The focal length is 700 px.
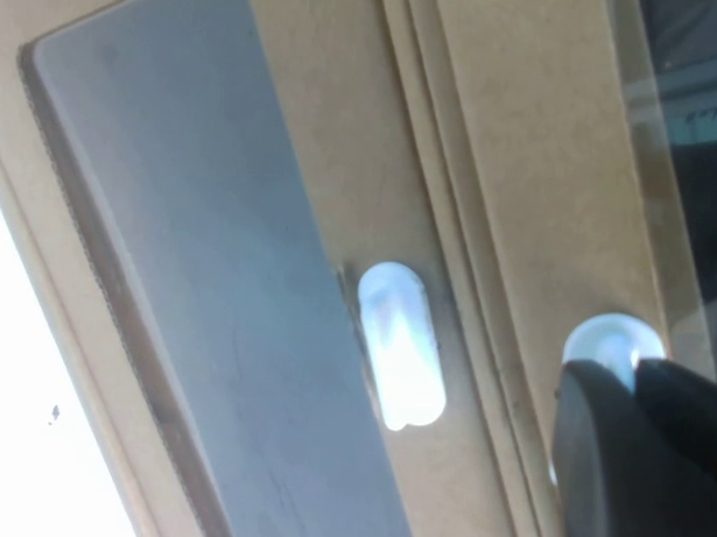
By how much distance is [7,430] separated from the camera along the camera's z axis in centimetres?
20.8

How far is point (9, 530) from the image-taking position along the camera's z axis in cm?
20.4

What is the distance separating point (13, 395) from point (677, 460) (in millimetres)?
207

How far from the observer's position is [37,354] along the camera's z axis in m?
0.219

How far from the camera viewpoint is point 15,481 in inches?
8.17

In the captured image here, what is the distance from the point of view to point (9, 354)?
0.694 feet

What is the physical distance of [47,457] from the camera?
8.55 inches

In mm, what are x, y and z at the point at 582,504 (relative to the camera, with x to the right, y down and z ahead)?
(32, 33, 100)

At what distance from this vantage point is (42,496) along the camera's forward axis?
214 millimetres

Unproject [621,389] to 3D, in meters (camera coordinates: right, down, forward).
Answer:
(0.033, 0.015, 0.091)

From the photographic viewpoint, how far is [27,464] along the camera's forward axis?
0.212 m

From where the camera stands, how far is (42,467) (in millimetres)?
215

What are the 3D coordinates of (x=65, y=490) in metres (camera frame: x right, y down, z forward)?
(-0.092, 0.070, 0.221)
